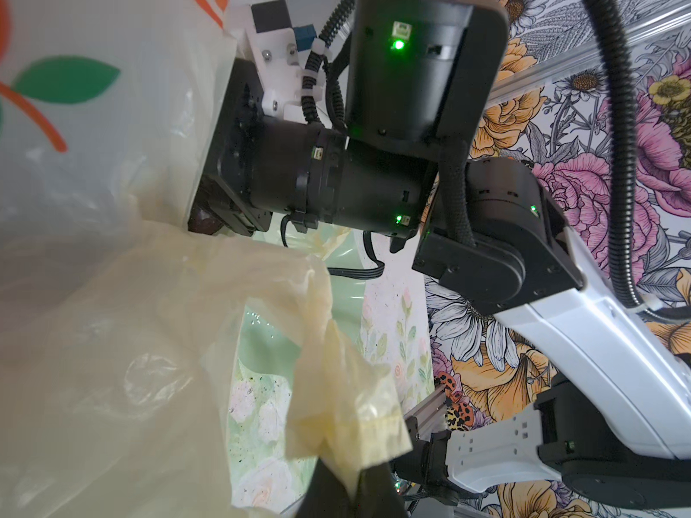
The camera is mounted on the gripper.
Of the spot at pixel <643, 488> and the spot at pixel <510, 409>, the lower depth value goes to the spot at pixel <643, 488>.
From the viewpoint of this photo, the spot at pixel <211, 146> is 0.123 meters away.
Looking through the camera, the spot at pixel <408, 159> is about 0.159 meters away.
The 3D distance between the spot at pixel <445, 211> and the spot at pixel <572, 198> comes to 0.735 meters.
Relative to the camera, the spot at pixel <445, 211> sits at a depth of 0.144 meters.
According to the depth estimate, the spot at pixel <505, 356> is 0.739 meters from the camera.
